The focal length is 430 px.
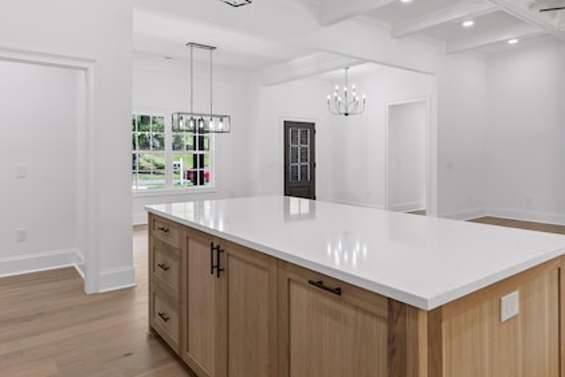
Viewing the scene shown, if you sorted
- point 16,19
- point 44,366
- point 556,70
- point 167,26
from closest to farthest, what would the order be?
1. point 44,366
2. point 16,19
3. point 167,26
4. point 556,70

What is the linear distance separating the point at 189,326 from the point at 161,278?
1.55 feet

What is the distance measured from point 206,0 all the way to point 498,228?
3.44 m

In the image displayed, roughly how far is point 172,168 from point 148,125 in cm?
86

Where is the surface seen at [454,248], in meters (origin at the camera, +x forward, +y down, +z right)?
(1.51, 0.22, 0.62)

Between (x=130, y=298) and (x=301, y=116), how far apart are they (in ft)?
19.2

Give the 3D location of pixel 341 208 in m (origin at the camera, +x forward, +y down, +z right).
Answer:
(2.57, 0.12, 0.36)

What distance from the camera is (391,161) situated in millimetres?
8520

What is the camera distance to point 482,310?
124 centimetres

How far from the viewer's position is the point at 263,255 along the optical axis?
5.50 ft

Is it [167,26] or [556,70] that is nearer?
[167,26]

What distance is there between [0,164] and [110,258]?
5.07 ft

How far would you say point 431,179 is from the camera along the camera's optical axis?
6.74 metres

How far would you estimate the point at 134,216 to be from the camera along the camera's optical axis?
7.39 m

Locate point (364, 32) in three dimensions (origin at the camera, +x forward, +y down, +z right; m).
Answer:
(5.45, -2.07, 1.09)

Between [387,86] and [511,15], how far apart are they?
3.25m

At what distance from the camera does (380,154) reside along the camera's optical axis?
8473 mm

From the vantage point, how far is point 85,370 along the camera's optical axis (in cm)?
252

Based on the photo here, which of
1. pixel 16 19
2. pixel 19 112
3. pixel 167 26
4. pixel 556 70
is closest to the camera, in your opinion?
pixel 16 19

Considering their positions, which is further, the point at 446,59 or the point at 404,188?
the point at 404,188

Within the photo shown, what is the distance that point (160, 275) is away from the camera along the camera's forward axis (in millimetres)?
2721

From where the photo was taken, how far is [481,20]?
17.9ft

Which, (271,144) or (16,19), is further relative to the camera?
(271,144)
